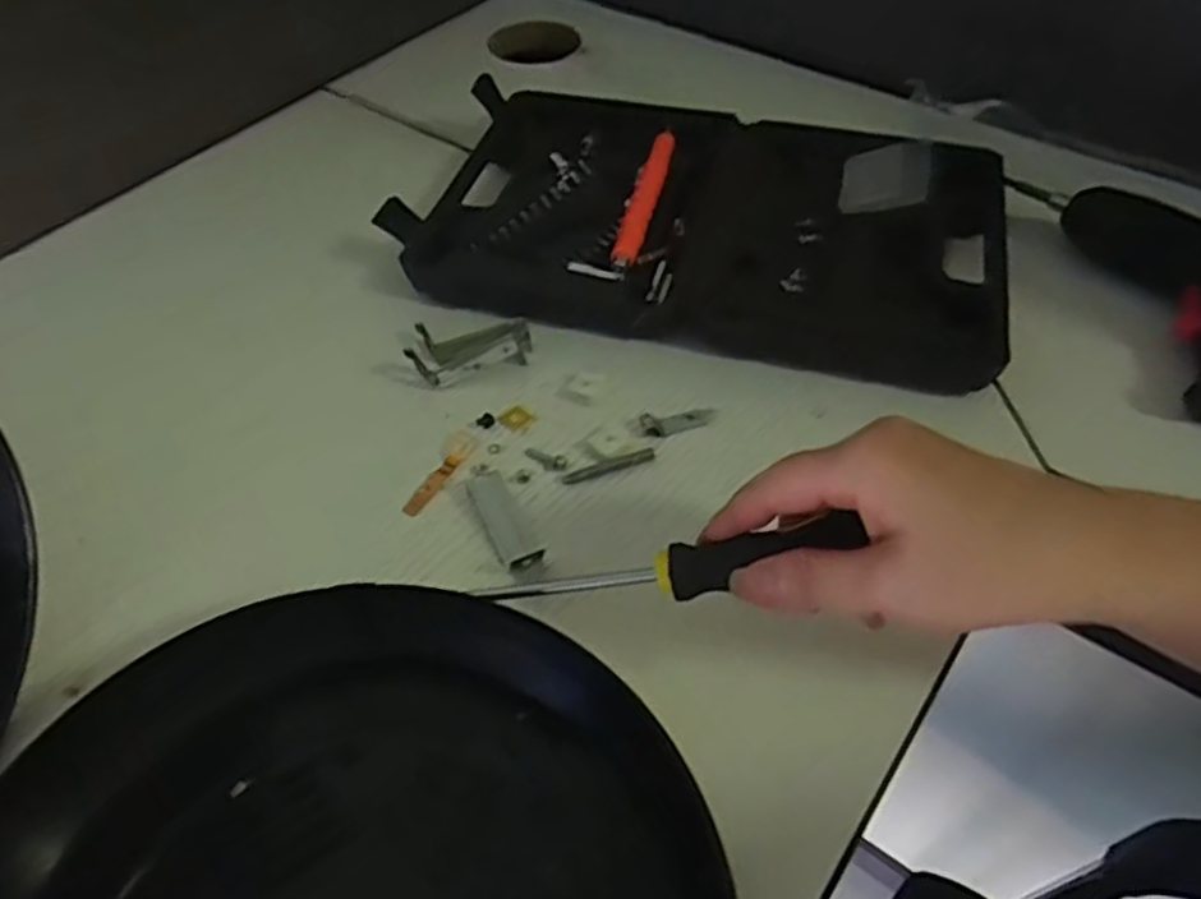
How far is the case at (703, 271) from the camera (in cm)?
51.6
